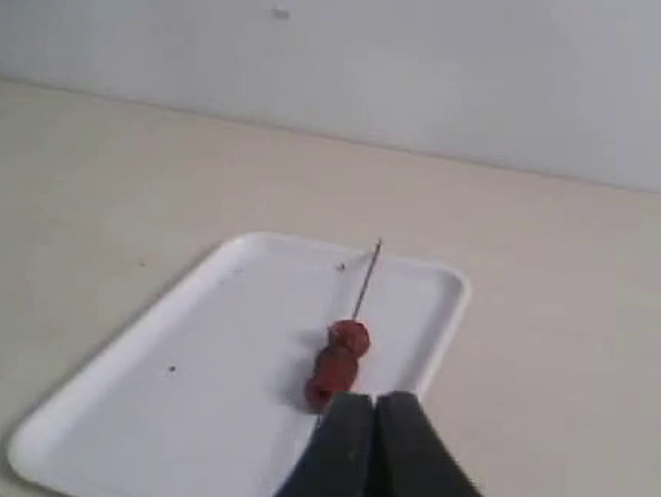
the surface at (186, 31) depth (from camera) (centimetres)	80.7
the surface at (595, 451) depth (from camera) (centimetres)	39.6
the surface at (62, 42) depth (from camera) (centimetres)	90.1
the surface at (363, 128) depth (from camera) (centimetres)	75.9
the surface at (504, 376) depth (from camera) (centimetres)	45.0
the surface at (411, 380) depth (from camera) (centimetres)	44.2
